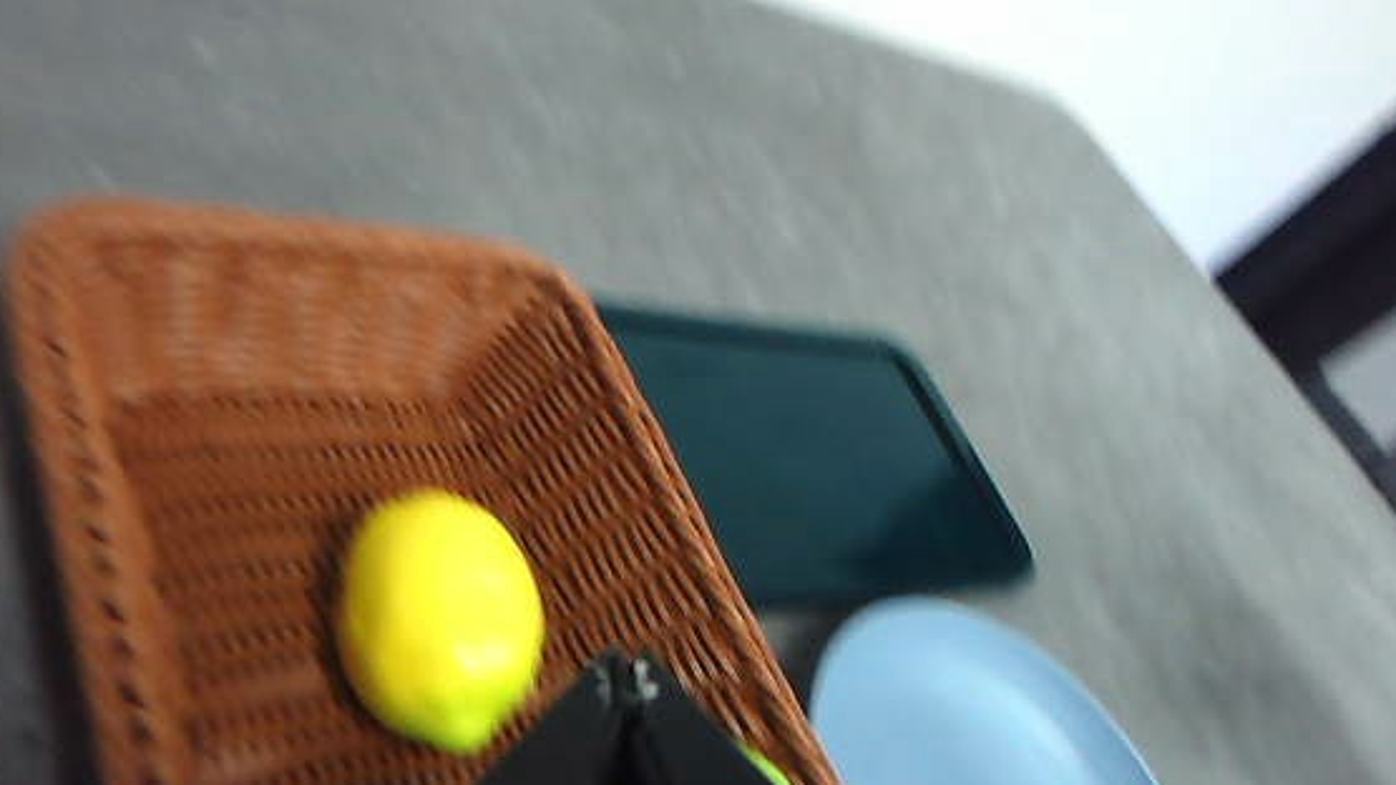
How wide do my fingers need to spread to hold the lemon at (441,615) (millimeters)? 58 millimeters
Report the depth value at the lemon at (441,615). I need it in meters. 0.307 meters
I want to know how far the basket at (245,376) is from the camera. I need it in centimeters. 38.3 centimeters
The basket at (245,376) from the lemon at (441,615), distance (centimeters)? 12.9 centimeters
